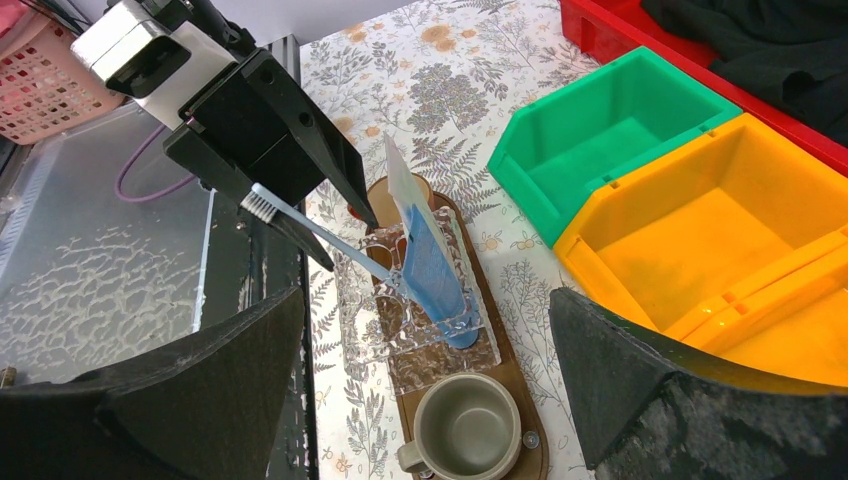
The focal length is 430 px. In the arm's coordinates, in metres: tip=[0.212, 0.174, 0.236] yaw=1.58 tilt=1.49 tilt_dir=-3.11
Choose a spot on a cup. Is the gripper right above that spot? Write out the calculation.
Cup: at (463, 447)
Spot straight below the gripper: (498, 422)
Error right in the image: about -0.026 m
Error up in the image: about -0.014 m
Image right, in the arm's axes = (cos(yaw), sin(yaw)) = (cos(1.58), sin(1.58)) = (-0.009, 1.000)
Image up, in the arm's axes = (-sin(yaw), cos(yaw)) = (-1.000, -0.009)
Move = error right * image right + error up * image up = -0.026 * (-0.009, 1.000) + (-0.014) * (-1.000, -0.009) = (0.014, -0.026) m
New position = tip + move = (0.212, 0.174) + (0.014, -0.026) = (0.226, 0.148) m
Length of the move = sqrt(0.014^2 + (-0.026)^2) = 0.030 m
Lined up (within 0.02 m)? 0.030 >= 0.02, so no
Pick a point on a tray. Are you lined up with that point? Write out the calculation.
Tray: at (566, 150)
Spot straight below the gripper: (498, 422)
Error right in the image: about 0.094 m
Error up in the image: about 0.278 m
Image right, in the arm's axes = (cos(yaw), sin(yaw)) = (cos(1.58), sin(1.58)) = (-0.009, 1.000)
Image up, in the arm's axes = (-sin(yaw), cos(yaw)) = (-1.000, -0.009)
Move = error right * image right + error up * image up = 0.094 * (-0.009, 1.000) + 0.278 * (-1.000, -0.009) = (-0.279, 0.091) m
New position = tip + move = (0.212, 0.174) + (-0.279, 0.091) = (-0.067, 0.265) m
Length of the move = sqrt((-0.279)^2 + 0.091^2) = 0.293 m
Lined up (within 0.02 m)? 0.293 >= 0.02, so no
